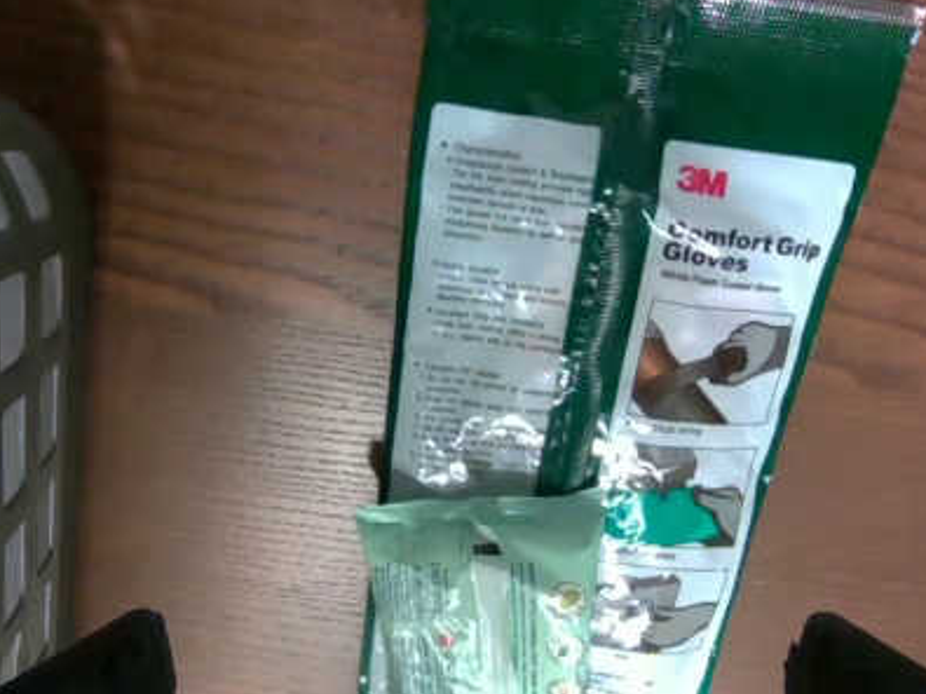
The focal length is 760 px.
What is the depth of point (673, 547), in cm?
26.8
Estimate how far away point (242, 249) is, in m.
0.245
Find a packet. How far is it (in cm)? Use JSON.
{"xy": [481, 603], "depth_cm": 25.4}
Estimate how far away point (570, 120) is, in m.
0.225
